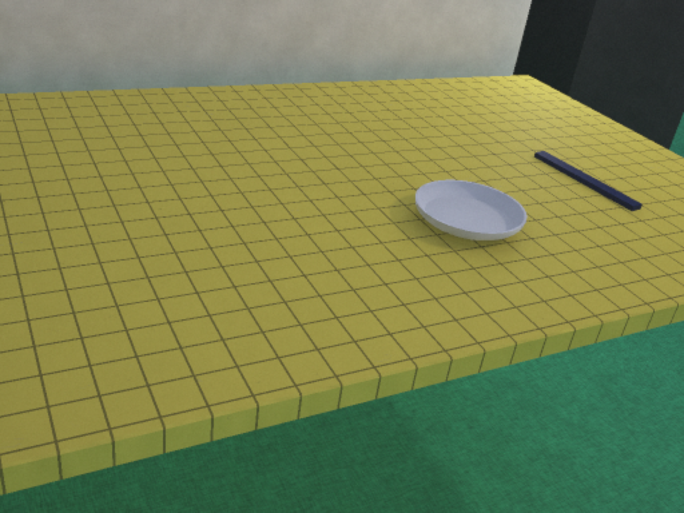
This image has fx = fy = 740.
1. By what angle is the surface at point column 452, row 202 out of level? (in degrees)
1
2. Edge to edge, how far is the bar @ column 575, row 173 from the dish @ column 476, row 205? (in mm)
182
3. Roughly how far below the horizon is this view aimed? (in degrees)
31
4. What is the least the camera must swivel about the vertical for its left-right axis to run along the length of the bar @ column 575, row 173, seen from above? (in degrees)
56
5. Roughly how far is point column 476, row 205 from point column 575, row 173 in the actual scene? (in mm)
222
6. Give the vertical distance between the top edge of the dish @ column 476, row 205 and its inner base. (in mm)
17
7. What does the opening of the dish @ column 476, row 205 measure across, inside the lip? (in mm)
135
